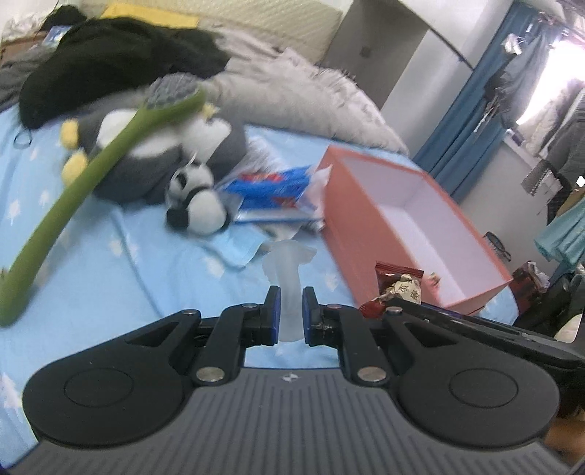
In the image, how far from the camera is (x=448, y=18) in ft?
4.254

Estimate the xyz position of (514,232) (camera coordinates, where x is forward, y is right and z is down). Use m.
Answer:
(1.741, 1.862, 0.023)

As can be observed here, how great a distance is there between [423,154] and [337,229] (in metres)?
2.366

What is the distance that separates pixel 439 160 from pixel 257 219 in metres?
2.428

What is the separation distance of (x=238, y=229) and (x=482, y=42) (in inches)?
101.23

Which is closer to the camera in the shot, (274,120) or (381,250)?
(381,250)

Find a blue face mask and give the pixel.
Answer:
(238, 249)

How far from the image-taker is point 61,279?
0.229 meters

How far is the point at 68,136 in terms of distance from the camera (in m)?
0.291

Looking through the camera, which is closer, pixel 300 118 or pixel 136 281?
pixel 136 281

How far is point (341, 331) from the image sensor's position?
8.7 centimetres

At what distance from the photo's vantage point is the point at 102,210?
1.030 feet

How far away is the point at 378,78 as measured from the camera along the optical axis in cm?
186.9

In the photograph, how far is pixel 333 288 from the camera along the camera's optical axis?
0.398 metres

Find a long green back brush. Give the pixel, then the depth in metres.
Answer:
(87, 175), 0.255 metres

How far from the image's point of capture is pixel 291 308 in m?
0.143

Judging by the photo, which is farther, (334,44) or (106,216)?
(334,44)

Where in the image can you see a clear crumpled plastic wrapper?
[289,267]

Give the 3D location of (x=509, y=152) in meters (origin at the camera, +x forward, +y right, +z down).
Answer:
(1.728, 1.850, -0.663)

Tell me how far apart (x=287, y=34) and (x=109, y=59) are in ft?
5.348
